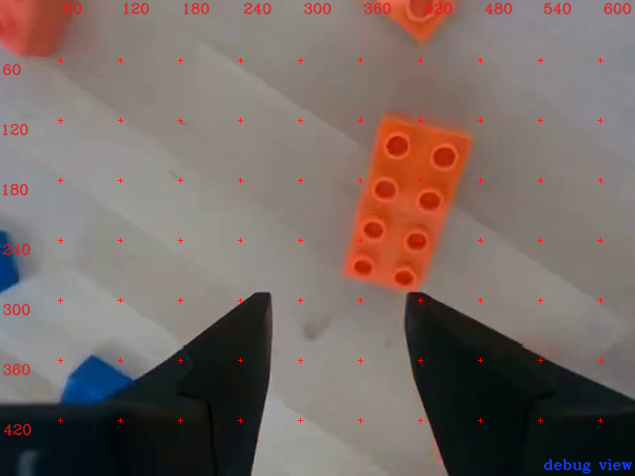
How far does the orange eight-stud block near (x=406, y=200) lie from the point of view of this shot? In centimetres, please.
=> 15.9
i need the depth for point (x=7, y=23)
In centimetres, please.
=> 16.4
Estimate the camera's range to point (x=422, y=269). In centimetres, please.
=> 16.8
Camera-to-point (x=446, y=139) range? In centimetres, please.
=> 14.8
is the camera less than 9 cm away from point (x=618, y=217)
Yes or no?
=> no
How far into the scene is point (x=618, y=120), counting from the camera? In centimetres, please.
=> 15.1
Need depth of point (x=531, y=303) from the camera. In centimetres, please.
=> 18.5
